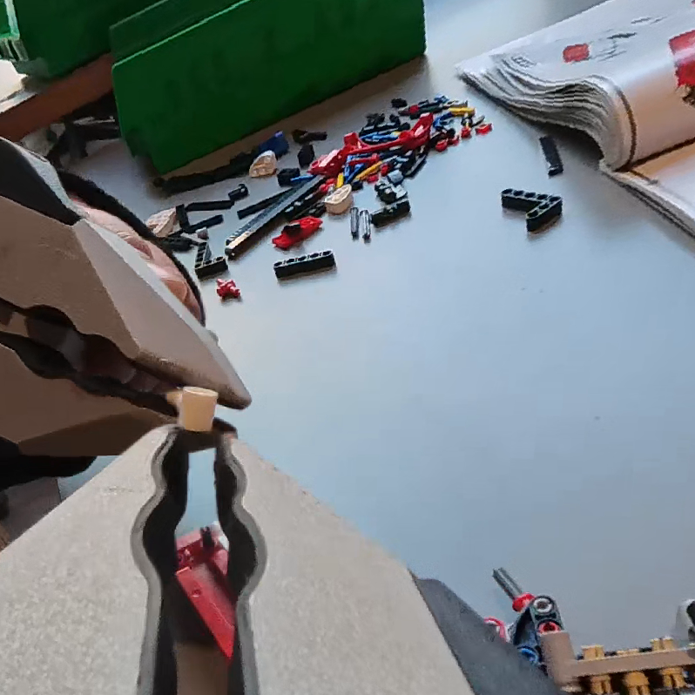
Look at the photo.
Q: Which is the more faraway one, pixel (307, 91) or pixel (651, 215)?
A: Pixel (307, 91).
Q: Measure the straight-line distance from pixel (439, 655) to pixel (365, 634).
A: Approx. 9mm.
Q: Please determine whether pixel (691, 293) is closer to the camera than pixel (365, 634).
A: Nope.
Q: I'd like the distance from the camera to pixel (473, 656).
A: Approx. 82mm.
